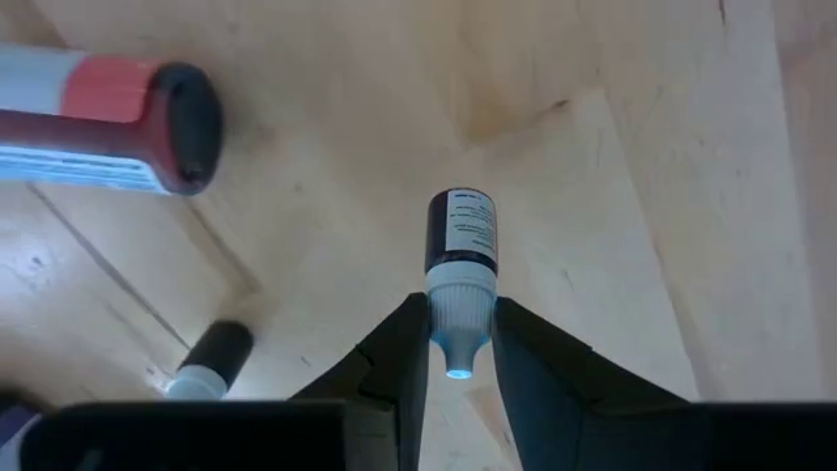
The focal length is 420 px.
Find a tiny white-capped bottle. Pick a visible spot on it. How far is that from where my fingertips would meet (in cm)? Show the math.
Where the fingertips would meet: at (460, 311), depth ≈ 11.0 cm
Tiny white-capped bottle: at (461, 255), depth ≈ 11.2 cm
Ahead = object depth - fingertip depth = 11.2 - 11.0 = 0.2 cm
Right of the fingertips ≈ 0.0 cm
Down from the fingertips ≈ -1.4 cm
Total distance = √(ahead² + right² + down²) = √(0.2² + 0.0² + (-1.4)²) = 1.4 cm
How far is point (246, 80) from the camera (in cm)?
14.2
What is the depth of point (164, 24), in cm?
13.6
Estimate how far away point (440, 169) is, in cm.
15.5
